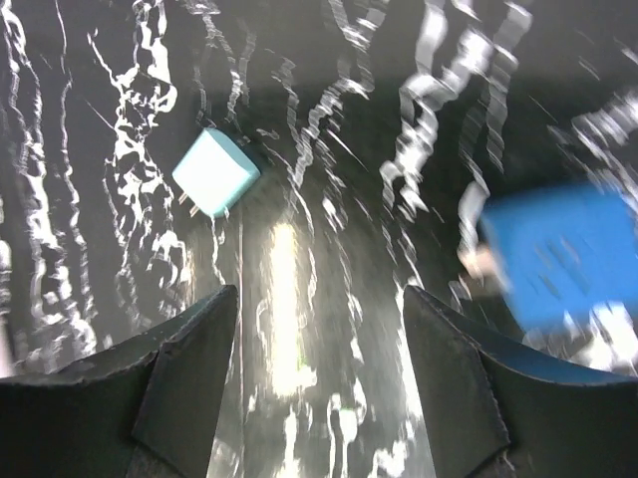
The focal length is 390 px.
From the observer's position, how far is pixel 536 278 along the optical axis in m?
0.189

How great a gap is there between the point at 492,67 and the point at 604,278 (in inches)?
5.31

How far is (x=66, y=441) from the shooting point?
0.055 metres

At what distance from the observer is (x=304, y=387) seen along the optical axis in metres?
0.299

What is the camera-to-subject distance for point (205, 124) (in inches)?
11.20

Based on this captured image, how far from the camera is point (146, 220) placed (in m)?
0.312

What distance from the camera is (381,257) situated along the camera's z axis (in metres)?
0.267

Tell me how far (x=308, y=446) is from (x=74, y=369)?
10.84 inches

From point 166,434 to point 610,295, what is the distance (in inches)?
7.71

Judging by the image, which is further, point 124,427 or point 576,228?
point 576,228

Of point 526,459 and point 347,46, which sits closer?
point 526,459

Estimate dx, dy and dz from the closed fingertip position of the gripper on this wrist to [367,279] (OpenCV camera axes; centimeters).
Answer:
(3.3, 0.6, 12.3)

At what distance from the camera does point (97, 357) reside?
0.266 feet

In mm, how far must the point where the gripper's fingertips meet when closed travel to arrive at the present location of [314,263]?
131

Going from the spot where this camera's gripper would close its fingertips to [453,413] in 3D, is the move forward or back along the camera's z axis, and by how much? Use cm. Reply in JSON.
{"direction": "back", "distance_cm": 5.8}

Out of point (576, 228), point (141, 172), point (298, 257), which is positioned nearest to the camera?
point (576, 228)

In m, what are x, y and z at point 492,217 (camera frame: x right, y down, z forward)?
(0.094, -0.014, 0.216)

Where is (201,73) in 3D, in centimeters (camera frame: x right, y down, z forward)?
(-8.7, -12.2, 27.9)

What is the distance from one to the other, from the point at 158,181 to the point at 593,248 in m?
0.287

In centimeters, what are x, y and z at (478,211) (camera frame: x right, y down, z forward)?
(9.8, -2.0, 24.6)

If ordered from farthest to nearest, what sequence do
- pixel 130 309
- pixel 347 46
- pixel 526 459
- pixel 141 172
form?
pixel 130 309, pixel 141 172, pixel 347 46, pixel 526 459

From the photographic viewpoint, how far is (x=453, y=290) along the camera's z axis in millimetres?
258

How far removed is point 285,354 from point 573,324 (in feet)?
0.647

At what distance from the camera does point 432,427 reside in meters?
0.112

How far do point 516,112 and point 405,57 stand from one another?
0.076m

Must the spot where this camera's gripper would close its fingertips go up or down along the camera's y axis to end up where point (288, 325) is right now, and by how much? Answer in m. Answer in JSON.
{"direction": "down", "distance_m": 0.042}

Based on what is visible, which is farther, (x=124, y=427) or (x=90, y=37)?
(x=90, y=37)
